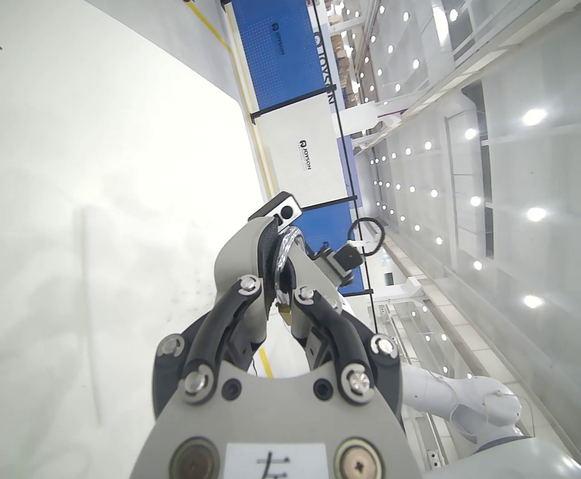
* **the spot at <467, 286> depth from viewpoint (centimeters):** 429.9
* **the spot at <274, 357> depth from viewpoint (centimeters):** 235.2
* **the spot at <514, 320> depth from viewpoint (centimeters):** 335.5
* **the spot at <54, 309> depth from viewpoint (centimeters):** 16.0
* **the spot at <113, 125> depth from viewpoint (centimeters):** 23.1
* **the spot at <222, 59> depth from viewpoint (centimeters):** 229.7
